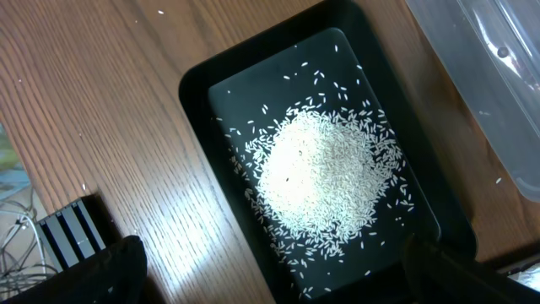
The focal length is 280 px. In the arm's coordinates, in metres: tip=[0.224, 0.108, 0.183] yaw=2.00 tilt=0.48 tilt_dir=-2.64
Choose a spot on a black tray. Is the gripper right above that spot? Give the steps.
Black tray: at (234, 83)
Going straight down, the gripper lands at: (277, 189)
Gap right in the picture ≈ -0.047 m
Gap up in the picture ≈ 0.109 m
Picture right, in the arm's axes = (cos(yaw), sin(yaw)) = (cos(2.00), sin(2.00)) = (-0.416, 0.909)
Picture up, in the arm's axes = (-sin(yaw), cos(yaw)) = (-0.909, -0.416)
Move = gap right × picture right + gap up × picture up = -0.047 × (-0.416, 0.909) + 0.109 × (-0.909, -0.416) = (-0.080, -0.088) m
Goal = tip + move = (0.224, 0.108) + (-0.080, -0.088) = (0.144, 0.020) m
Length of the move = √((-0.080)² + (-0.088)²) = 0.119 m
Lined up (within 0.02 m)? 0.119 ≥ 0.02, so no
